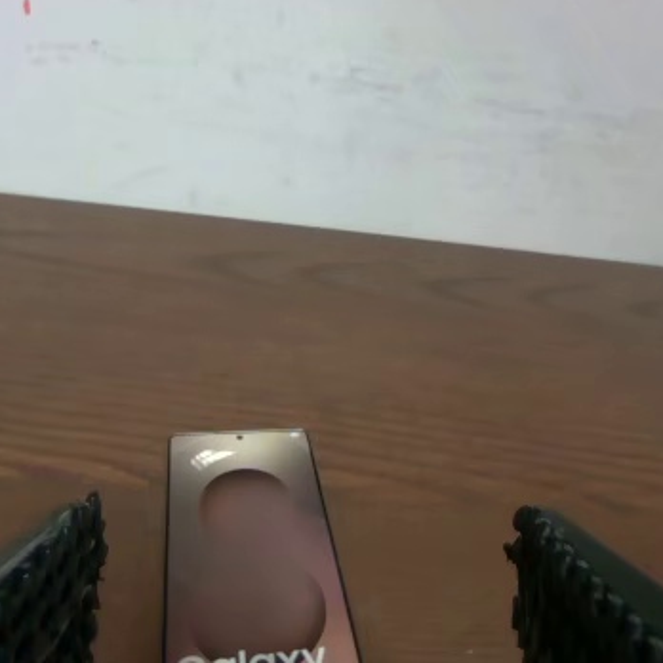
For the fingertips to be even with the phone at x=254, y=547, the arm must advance 13.5cm.
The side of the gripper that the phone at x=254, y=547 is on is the left.
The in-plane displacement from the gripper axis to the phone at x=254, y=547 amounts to 3.1cm left and 14.3cm down.
